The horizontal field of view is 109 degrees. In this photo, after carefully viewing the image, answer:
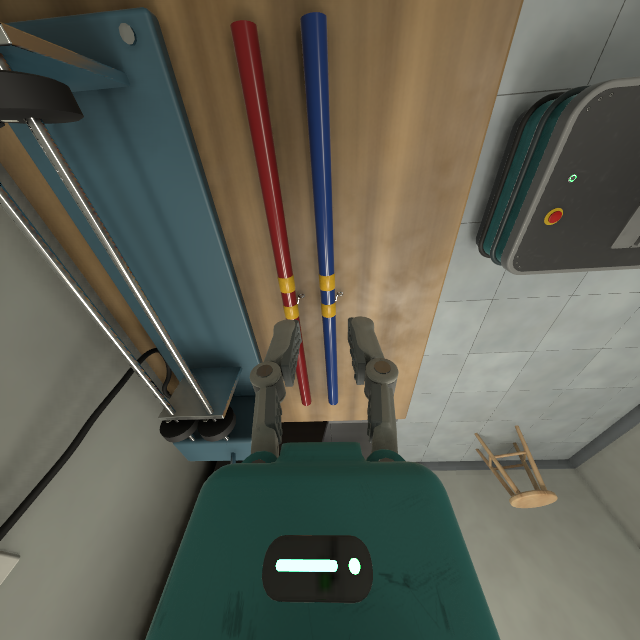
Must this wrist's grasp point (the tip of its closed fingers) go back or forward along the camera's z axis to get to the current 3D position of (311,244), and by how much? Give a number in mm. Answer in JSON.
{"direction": "forward", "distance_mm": 91}

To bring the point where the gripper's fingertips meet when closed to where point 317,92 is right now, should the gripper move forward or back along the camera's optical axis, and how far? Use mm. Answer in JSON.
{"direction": "forward", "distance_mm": 21}

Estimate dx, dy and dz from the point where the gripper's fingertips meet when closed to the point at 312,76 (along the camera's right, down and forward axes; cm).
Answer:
(-0.7, -15.8, 1.7)

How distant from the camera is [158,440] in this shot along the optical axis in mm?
323

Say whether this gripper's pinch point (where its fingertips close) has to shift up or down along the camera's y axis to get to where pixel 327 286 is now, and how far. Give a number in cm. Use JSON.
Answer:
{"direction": "up", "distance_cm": 4.4}

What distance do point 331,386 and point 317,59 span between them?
0.300 metres

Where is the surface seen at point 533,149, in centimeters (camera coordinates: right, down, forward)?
(61.5, -49.1, 65.7)

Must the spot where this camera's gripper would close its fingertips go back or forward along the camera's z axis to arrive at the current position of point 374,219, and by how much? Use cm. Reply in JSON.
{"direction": "forward", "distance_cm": 7.8}

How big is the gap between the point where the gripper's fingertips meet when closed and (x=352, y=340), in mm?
16

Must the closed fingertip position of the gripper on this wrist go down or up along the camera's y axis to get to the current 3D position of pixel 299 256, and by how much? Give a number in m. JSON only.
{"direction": "up", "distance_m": 0.072}

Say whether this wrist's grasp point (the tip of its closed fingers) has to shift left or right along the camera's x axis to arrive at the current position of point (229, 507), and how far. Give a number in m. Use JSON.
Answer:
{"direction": "left", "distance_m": 0.021}

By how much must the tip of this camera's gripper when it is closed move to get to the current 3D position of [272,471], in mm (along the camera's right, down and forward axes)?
(-13, 24, -66)

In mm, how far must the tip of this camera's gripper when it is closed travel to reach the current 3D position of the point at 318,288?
126

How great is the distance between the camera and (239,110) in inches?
6.18

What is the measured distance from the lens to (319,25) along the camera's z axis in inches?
4.94

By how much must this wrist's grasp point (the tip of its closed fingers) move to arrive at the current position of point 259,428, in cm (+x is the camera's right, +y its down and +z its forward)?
(-2.2, 2.5, -4.3)

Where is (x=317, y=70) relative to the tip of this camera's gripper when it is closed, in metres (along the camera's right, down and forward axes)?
(-0.004, -0.159, 0.015)

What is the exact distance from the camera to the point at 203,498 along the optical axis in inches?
1.96
